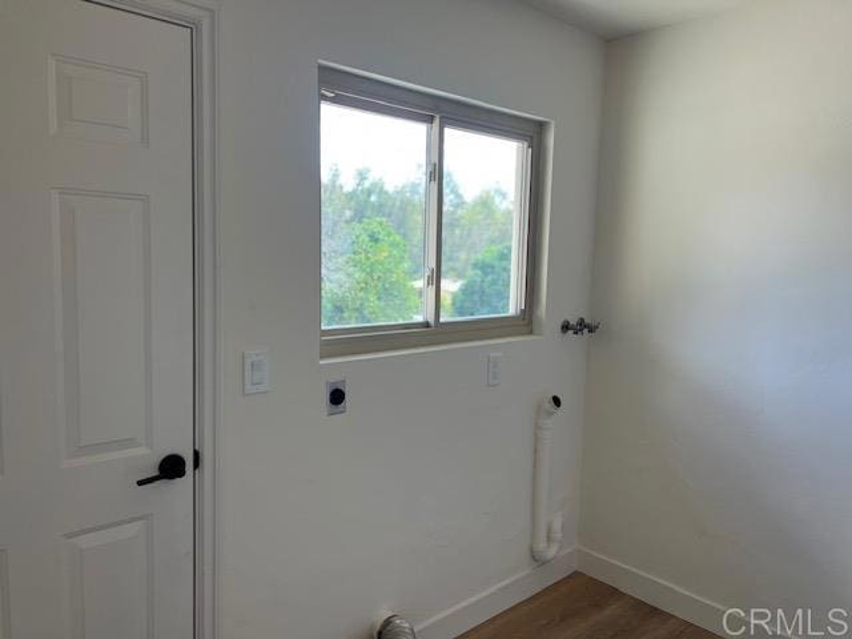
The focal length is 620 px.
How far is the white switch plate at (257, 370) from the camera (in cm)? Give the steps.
Edge pixels: (256, 351), (255, 393)
Real size ≈ 12.1 cm
Apparent size = √((256 − 255)² + (393 − 351)²) = 42 px
Depth = focal length × real size / apparent size = 620 × 12.1 / 42 = 178.6 cm
